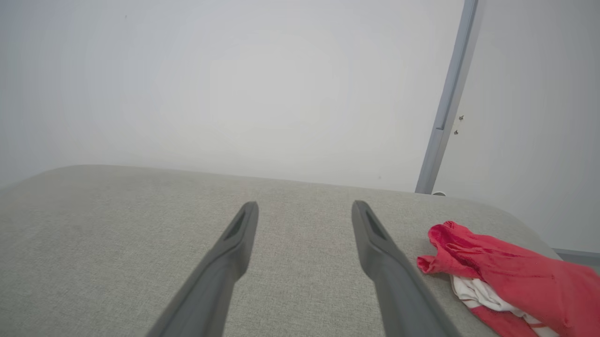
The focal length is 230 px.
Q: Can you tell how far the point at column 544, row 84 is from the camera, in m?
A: 0.557 metres.
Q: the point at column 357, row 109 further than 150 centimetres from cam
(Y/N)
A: N.
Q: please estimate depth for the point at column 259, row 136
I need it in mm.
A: 672 millimetres.
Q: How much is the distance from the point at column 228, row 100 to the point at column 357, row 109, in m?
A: 0.351 metres.
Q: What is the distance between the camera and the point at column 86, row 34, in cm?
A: 59.2 centimetres.
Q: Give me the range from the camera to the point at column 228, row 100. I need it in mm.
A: 636 millimetres.
